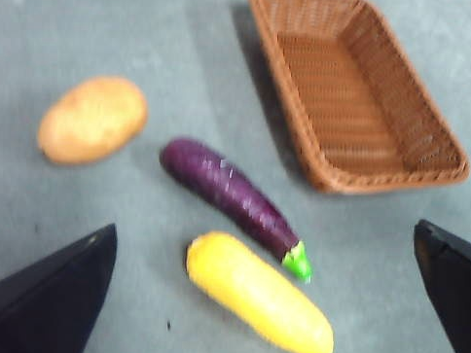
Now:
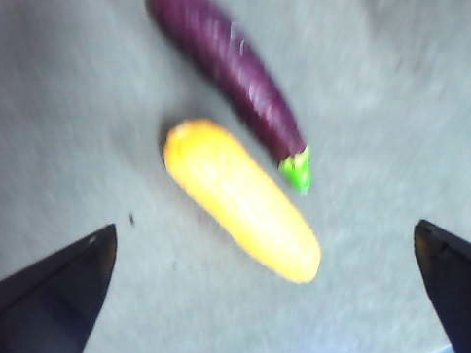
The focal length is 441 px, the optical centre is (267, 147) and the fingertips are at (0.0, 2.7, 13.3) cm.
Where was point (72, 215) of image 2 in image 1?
[122, 326]
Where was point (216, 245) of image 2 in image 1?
[242, 340]
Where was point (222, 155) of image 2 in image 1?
[229, 253]
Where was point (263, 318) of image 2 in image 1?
out of view
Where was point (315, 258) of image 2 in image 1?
[328, 334]
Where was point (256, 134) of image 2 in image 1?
[258, 241]
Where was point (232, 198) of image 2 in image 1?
[243, 286]
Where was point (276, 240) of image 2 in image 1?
[287, 318]
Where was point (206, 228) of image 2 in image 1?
[231, 326]
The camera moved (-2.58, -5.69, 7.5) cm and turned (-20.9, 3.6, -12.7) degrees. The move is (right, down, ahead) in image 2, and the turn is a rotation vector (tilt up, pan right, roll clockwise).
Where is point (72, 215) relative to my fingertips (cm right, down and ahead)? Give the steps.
Match in image 1: (122, 326)
Lens distortion: small
Without the rotation = (122, 326) rotated by (20.9, -3.6, 12.7) degrees = (83, 122)
Shift in y = 122 - 215 = -93 px
Pixels from centre = 122 - 147 = -25 px
Depth = (focal length × move down - pixels from centre × move ahead) / shift = (441 × (-5.69) - (-25) × 7.5) / (-93) = (-2509.29 - (-187.5)) / (-93) = -2321.79 / (-93) = 25.0 cm
Right of the camera = (x - centre x) × depth / focal length = (72 - 267) × 25.0 / 441 = -11.1 cm
Down from the camera = (y - centre y) × depth / focal length = (215 - 147) × 25.0 / 441 = 3.9 cm
Offset = (right, down, depth) - fingertips = (-11.1, 3.9, 25.0) - (0.0, 2.7, 13.3) = (-11.1, 1.2, 11.7) cm
Is that point where the fingertips would close? no
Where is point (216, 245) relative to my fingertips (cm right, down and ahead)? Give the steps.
Match in image 1: (242, 340)
Lens distortion: small
Without the rotation = (242, 340) rotated by (20.9, -3.6, 12.7) degrees = (195, 158)
Shift in y = 158 - 245 = -87 px
Pixels from centre = 158 - 147 = 11 px
Depth = (focal length × move down - pixels from centre × move ahead) / shift = (441 × (-5.69) - 11 × 7.5) / (-87) = (-2509.29 - 82.5) / (-87) = -2591.79 / (-87) = 29.8 cm
Right of the camera = (x - centre x) × depth / focal length = (216 - 267) × 29.8 / 441 = -3.4 cm
Down from the camera = (y - centre y) × depth / focal length = (245 - 147) × 29.8 / 441 = 6.6 cm
Offset = (right, down, depth) - fingertips = (-3.4, 6.6, 29.8) - (0.0, 2.7, 13.3) = (-3.4, 3.9, 16.5) cm
Is that point where the fingertips would close? no
